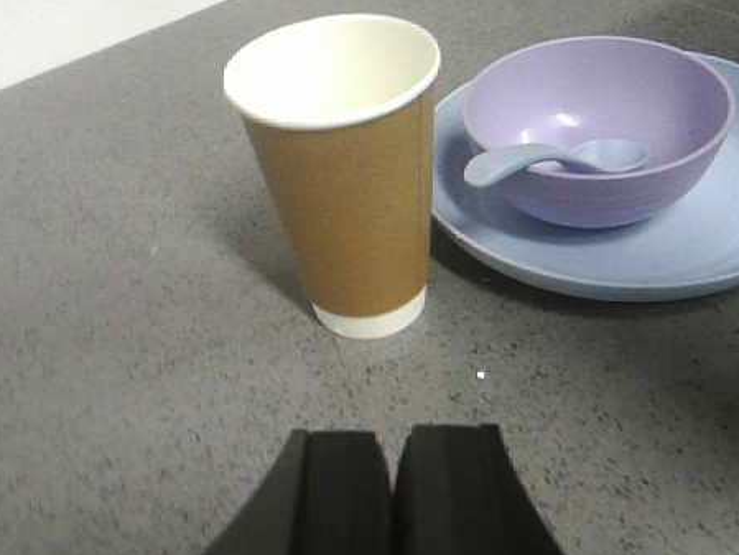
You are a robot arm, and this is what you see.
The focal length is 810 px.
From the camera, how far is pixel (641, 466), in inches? 12.8 in
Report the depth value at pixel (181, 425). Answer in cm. 37.1 cm
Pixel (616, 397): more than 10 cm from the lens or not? Yes
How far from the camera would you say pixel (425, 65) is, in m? 0.337 m
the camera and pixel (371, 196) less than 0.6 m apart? Yes
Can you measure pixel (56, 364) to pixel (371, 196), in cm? 18.7 cm
